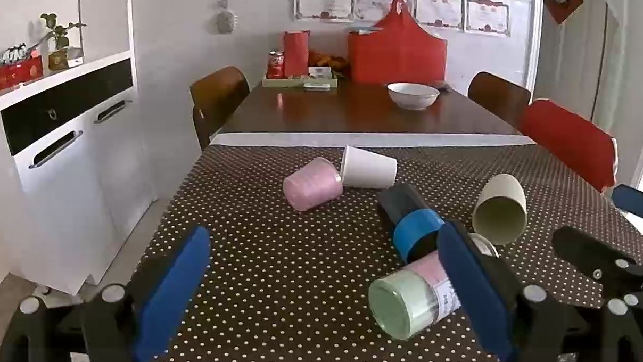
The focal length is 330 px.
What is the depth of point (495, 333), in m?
0.065
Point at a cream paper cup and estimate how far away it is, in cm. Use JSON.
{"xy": [500, 216], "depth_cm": 42.7}
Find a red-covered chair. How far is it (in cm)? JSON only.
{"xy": [569, 141], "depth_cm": 74.8}
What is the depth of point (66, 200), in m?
0.955
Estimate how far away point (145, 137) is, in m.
1.634
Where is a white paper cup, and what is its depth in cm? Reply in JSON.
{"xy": [368, 168], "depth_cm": 53.0}
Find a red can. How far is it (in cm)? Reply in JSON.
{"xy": [275, 64], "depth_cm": 133.4}
